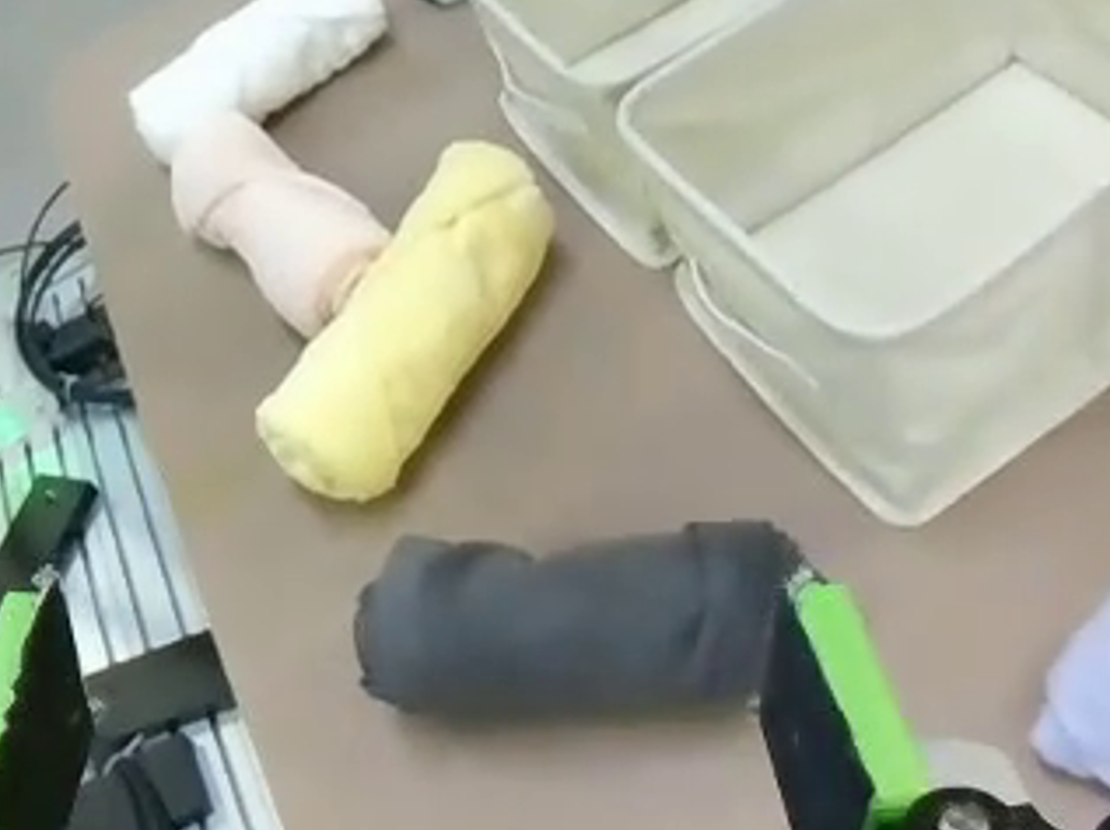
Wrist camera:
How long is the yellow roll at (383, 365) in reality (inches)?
It's 8.6 inches long.
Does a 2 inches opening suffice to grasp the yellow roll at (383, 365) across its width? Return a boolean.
false
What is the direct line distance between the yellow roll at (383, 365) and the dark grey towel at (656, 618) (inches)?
It's about 8.7 inches.
